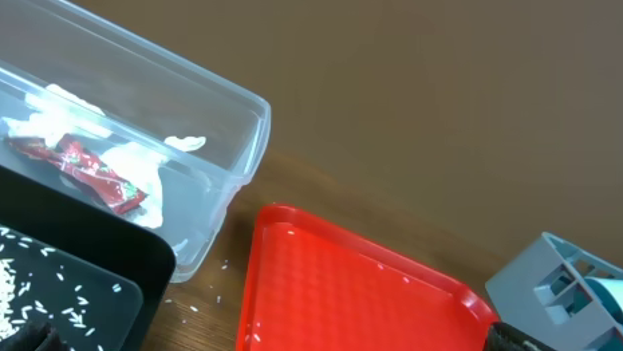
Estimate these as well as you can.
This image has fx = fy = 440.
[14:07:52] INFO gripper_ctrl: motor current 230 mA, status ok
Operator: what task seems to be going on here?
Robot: it looks like trash and scattered white grains are being cleaned up or sorted into containers.
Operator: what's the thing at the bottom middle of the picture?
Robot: a red tray
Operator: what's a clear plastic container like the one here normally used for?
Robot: storing or holding things
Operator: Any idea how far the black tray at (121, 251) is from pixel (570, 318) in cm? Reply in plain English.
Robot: The vector from the black tray at (121, 251) to pixel (570, 318) has a length of 44.2cm.
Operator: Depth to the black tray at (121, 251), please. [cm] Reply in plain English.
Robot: The camera sees the black tray at (121, 251) at a depth of 29.6cm.
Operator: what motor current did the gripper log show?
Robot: the log shows a motor current of 230 mA.
